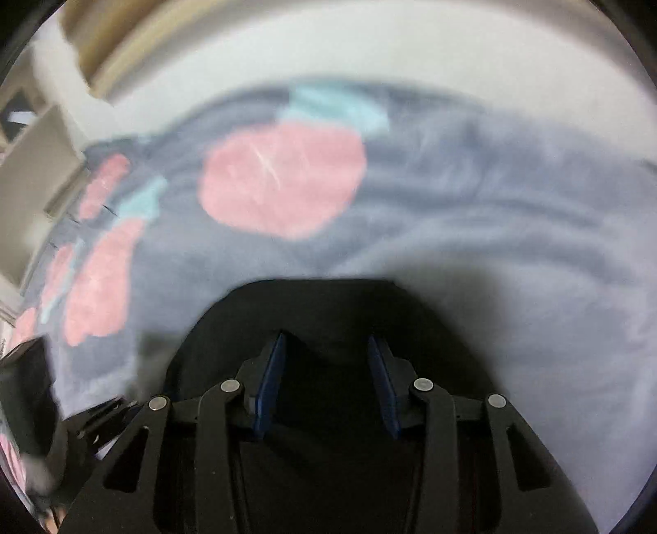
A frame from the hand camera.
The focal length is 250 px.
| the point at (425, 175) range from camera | 19.9 centimeters |
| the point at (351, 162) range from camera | 22.3 centimeters |
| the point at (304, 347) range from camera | 14.0 centimeters |
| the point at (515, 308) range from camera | 14.0 centimeters |
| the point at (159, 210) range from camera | 27.1 centimeters |
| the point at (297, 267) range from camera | 19.5 centimeters |
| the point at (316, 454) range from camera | 10.6 centimeters |
